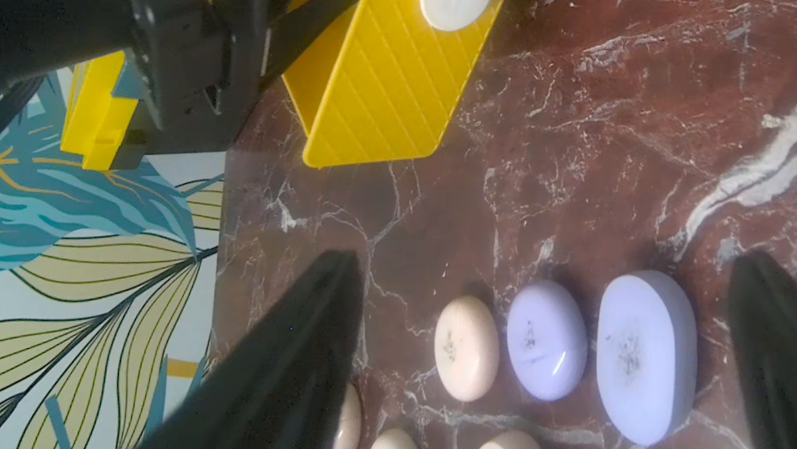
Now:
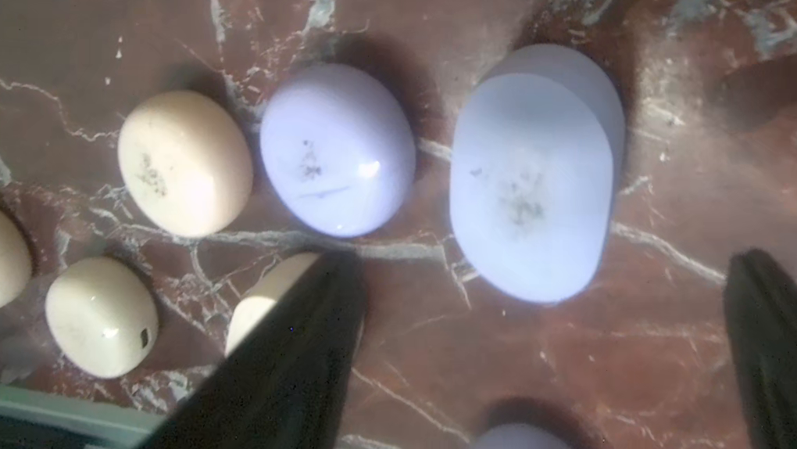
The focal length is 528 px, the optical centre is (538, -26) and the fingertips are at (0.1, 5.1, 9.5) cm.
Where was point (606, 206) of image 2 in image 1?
[673, 367]
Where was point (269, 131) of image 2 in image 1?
[512, 316]
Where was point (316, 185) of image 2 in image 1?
[531, 353]
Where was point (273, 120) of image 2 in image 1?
[515, 308]
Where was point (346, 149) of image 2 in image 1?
[550, 332]
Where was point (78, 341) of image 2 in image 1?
out of view
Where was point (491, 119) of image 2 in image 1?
[614, 302]
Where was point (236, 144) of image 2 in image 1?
[494, 337]
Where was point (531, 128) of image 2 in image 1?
[633, 307]
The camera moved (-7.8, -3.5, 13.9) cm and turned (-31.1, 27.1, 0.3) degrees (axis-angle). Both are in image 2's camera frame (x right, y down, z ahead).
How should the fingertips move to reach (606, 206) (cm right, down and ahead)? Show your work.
Match in image 1: (673, 367)
Lens distortion: small
Without the rotation = (673, 367) rotated by (31.1, -27.1, -0.3) degrees = (412, 21)
Parallax in x = 412 - 606 = -194 px
Pixels from centre = 412 - 538 = -126 px
Depth = (focal length * move right - pixels from centre * move ahead) / parallax = (528 * (-7.8) - (-126) * 13.9) / (-194) = (-4118.4 - (-1751.4)) / (-194) = -2367 / (-194) = 12.2 cm
Right of the camera ≈ 1.6 cm
Down from the camera ≈ 5.0 cm
Offset = (right, down, depth) - fingertips = (1.6, 5.0, 12.2) - (0.1, 5.1, 9.5) = (1.5, -0.1, 2.7) cm
Would the fingertips close on that exact spot? no
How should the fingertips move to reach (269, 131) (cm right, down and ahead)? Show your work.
Match in image 1: (512, 316)
Lens distortion: small, but non-square pixels can throw off triangulation
Depth ≈ 15.7 cm
Right of the camera ≈ -8.0 cm
Down from the camera ≈ 4.4 cm
Offset = (right, down, depth) - fingertips = (-8.0, 4.4, 15.7) - (0.1, 5.1, 9.5) = (-8.1, -0.7, 6.2) cm
Would the fingertips close on that exact spot? no
